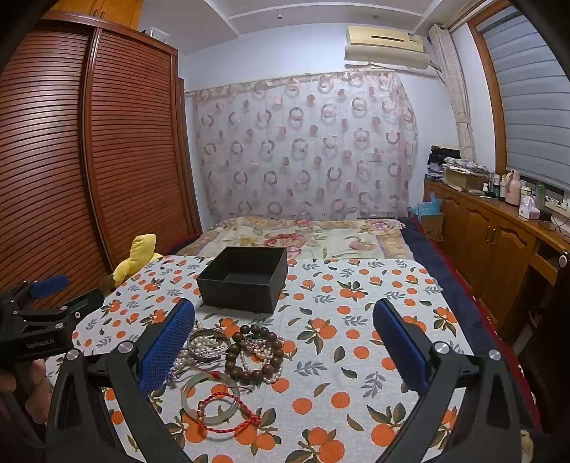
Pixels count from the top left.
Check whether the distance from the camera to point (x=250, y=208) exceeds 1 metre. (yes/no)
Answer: Yes
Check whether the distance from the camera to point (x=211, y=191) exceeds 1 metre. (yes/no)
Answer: Yes
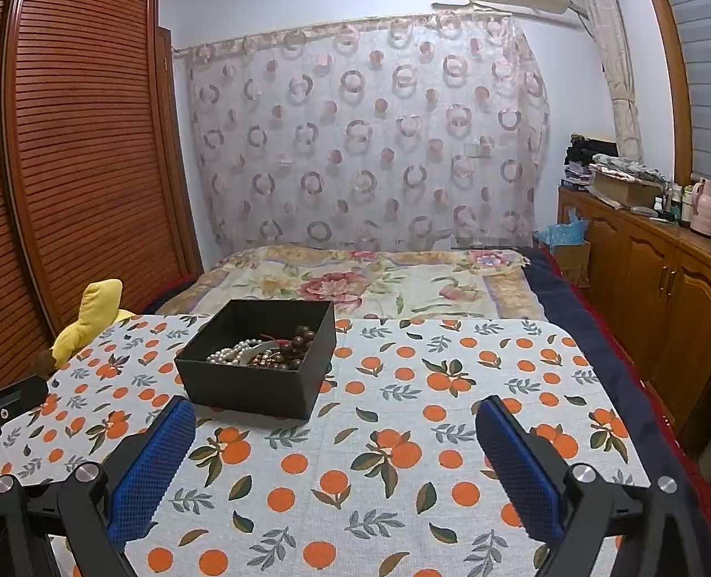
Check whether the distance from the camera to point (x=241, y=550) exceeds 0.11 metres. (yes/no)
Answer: Yes
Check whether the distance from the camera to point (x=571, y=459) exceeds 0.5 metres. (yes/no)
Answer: No
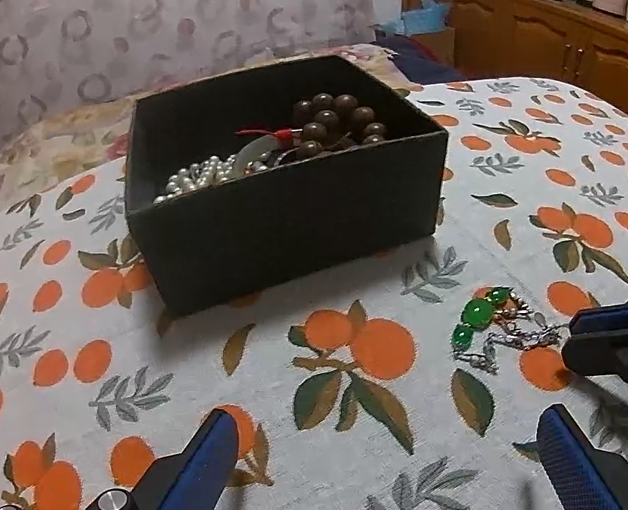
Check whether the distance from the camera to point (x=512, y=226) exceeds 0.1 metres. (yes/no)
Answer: Yes
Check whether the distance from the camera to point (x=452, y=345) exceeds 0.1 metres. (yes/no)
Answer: Yes
